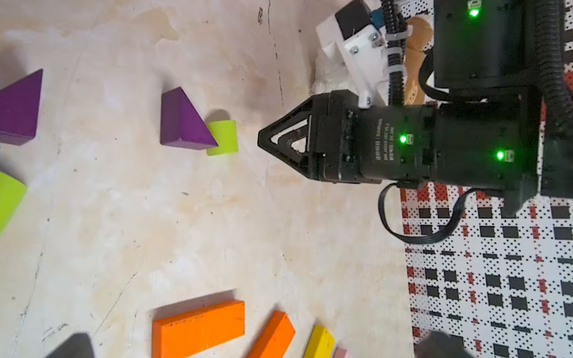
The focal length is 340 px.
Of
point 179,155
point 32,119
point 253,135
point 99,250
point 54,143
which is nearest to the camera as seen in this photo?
point 32,119

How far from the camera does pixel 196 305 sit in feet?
1.011

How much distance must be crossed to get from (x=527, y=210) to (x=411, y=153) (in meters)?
0.482

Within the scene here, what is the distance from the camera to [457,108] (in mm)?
240

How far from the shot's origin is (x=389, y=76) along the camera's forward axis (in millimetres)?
291

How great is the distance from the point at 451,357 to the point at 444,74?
0.183 metres

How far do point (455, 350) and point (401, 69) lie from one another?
9.41 inches

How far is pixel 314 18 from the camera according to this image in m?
0.495

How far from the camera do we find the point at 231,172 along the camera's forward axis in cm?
34.9

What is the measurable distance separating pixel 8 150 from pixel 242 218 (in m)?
0.209

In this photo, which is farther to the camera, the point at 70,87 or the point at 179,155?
the point at 179,155

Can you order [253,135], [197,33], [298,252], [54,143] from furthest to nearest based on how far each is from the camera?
[298,252] > [253,135] > [197,33] > [54,143]

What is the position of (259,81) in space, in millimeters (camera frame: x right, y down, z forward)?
(-32, -106, 392)

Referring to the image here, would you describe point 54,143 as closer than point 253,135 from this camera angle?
Yes

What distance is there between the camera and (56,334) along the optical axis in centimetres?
21.9

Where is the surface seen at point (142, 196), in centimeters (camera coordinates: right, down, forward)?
(-11.7, 1.3, 27.0)

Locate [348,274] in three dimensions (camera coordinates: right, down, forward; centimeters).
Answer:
(8.8, 12.7, 52.1)

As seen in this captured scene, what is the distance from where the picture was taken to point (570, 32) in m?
0.580

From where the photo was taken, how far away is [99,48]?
247mm

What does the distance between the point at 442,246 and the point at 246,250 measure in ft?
1.573

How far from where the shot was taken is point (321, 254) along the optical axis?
470 millimetres

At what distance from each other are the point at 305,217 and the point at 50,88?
12.17 inches

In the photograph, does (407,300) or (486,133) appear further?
(407,300)
